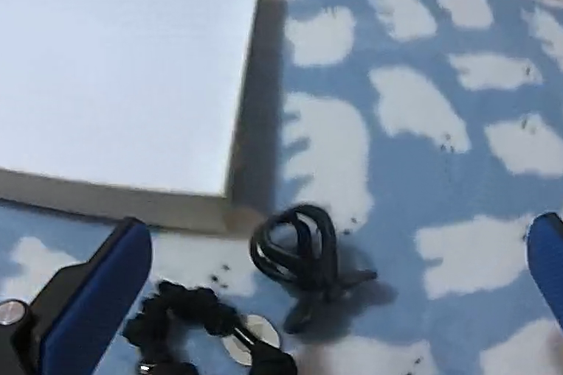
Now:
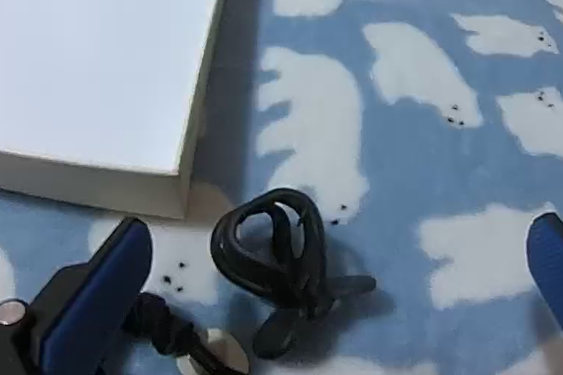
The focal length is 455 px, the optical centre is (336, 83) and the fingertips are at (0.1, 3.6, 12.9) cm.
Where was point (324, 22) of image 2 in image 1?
[335, 69]
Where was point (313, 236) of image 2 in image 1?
[327, 240]
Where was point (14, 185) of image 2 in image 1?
[82, 209]
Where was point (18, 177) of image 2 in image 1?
[85, 202]
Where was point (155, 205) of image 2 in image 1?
[203, 221]
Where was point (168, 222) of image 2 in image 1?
[214, 235]
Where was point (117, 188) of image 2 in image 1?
[171, 208]
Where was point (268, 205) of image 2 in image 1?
[293, 217]
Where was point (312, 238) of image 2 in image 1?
[327, 242]
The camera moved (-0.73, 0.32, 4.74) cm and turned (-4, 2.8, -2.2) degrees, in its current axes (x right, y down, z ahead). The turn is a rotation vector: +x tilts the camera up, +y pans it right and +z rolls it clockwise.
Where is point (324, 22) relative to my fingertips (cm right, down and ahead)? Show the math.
Match in image 1: (335, 69)
Lens distortion: small
With the camera's turn undone = (335, 69) rotated by (4, -2.8, 2.2) degrees = (314, 37)
Disparity in y = 37 - 22 = 15 px
Pixels from centre = 37 - 83 = -46 px
Depth = (focal length * move down - pixels from centre * move ahead) / disparity = (455 * 0.32 - (-46) * 4.74) / 15 = (145.6 - (-218.04)) / 15 = 363.64 / 15 = 24.2 cm
Right of the camera = (x - centre x) * depth / focal length = (324 - 336) * 24.2 / 455 = -0.6 cm
Down from the camera = (y - centre y) * depth / focal length = (22 - 83) * 24.2 / 455 = -3.2 cm
Offset = (right, down, depth) - fingertips = (-0.6, -3.2, 24.2) - (0.1, 3.6, 12.9) = (-0.7, -6.8, 11.3) cm
Between the fingers? no
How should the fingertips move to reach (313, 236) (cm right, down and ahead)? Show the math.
Match in image 1: (327, 240)
Lens distortion: small
With the camera's turn undone = (327, 240) rotated by (4, -2.8, 2.2) degrees = (300, 205)
Disparity in y = 205 - 236 = -31 px
Pixels from centre = 205 - 83 = 122 px
Depth = (focal length * move down - pixels from centre * move ahead) / disparity = (455 * 0.32 - 122 * 4.74) / (-31) = (145.6 - 578.28) / (-31) = -432.68 / (-31) = 14.0 cm
Right of the camera = (x - centre x) * depth / focal length = (313 - 336) * 14.0 / 455 = -0.7 cm
Down from the camera = (y - centre y) * depth / focal length = (236 - 83) * 14.0 / 455 = 4.7 cm
Offset = (right, down, depth) - fingertips = (-0.7, 4.7, 14.0) - (0.1, 3.6, 12.9) = (-0.8, 1.1, 1.1) cm
Between the fingers? maybe
